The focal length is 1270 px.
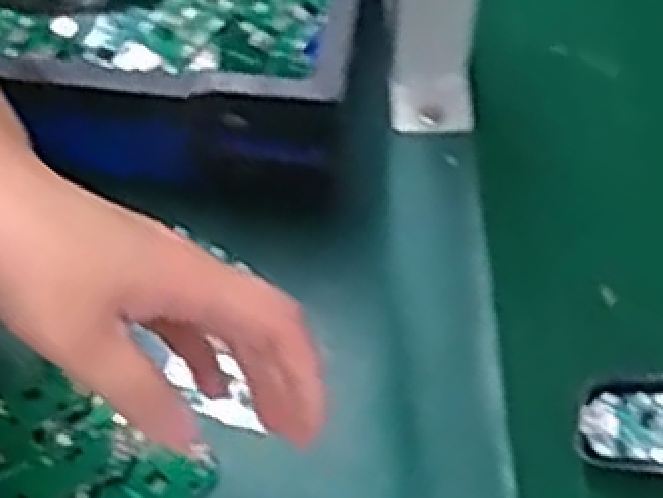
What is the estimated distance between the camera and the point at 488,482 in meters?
0.575

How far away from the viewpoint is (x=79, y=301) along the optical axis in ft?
1.271

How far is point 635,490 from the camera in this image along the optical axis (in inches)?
22.57

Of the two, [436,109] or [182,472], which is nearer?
[182,472]

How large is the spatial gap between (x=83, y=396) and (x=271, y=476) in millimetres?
96

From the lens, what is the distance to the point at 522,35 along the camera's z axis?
743mm

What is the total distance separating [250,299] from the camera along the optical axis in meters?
0.411

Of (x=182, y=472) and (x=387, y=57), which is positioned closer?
(x=182, y=472)

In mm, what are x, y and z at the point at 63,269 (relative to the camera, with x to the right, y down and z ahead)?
(-82, 6, 387)

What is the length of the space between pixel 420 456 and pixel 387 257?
3.94 inches

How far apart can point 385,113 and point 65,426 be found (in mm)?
229

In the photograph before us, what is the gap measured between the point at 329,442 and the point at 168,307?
200 millimetres

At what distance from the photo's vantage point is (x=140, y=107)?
581mm

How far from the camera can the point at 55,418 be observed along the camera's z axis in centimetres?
58.0

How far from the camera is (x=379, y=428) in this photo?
0.587 meters

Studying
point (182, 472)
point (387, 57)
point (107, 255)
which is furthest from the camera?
point (387, 57)

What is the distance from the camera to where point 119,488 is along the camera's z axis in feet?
1.855

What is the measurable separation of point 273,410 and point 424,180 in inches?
8.24

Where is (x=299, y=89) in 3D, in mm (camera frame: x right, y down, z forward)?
(-14, -70, 562)

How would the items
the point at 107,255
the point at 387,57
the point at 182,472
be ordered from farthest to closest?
the point at 387,57 → the point at 182,472 → the point at 107,255

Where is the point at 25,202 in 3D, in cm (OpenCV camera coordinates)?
(-9.4, -1.4, 39.1)

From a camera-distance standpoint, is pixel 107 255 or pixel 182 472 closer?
pixel 107 255

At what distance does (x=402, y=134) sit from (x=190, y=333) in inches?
9.24
